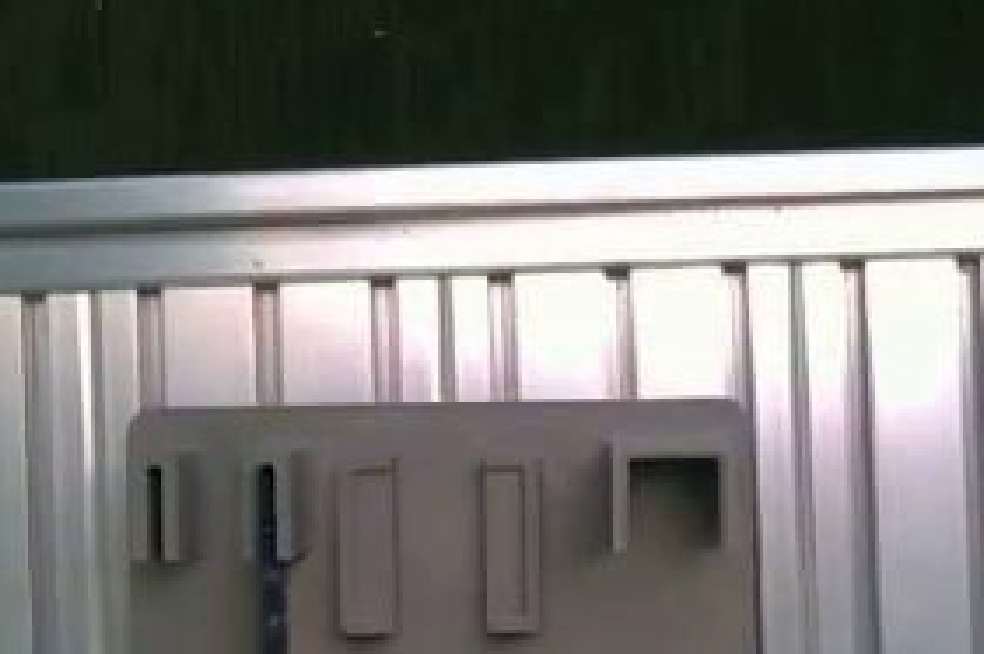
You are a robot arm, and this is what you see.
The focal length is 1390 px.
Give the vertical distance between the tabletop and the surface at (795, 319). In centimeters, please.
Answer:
Roughly 0.0 cm
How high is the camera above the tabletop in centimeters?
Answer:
Roughly 46.7 cm
